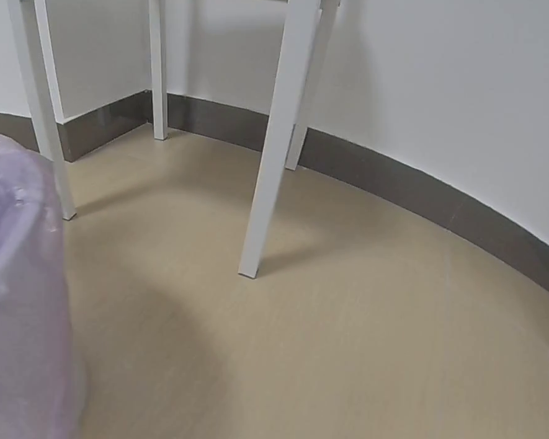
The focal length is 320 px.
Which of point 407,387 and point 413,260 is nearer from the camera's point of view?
point 407,387

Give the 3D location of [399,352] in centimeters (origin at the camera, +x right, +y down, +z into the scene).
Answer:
(18.1, 17.0, 42.5)

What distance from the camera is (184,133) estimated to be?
83.5 centimetres

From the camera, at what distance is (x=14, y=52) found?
0.54 metres

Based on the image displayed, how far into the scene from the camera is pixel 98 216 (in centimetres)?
50.8

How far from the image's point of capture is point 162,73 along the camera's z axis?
0.70m

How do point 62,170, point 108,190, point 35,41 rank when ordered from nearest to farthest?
point 35,41, point 62,170, point 108,190

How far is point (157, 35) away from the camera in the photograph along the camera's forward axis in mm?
644

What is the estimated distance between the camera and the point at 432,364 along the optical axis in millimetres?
423

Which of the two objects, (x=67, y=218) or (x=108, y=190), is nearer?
(x=67, y=218)

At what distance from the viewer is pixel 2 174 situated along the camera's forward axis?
17.5 centimetres

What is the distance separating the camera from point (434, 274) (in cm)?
59.0

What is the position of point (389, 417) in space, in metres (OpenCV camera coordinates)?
(0.152, 0.221, 0.341)

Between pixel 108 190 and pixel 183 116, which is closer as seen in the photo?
pixel 108 190

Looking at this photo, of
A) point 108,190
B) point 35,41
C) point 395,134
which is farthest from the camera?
point 395,134

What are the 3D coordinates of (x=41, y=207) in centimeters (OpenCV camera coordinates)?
(-12.0, -1.4, 14.4)

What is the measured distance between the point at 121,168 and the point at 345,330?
53.8 centimetres

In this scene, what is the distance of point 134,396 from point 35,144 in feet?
2.24

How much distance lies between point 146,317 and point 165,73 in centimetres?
58.0

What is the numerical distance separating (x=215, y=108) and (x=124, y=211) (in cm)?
38.1

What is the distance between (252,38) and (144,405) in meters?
0.72

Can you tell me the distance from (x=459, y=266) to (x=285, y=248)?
0.37m

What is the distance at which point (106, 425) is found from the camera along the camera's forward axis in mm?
246
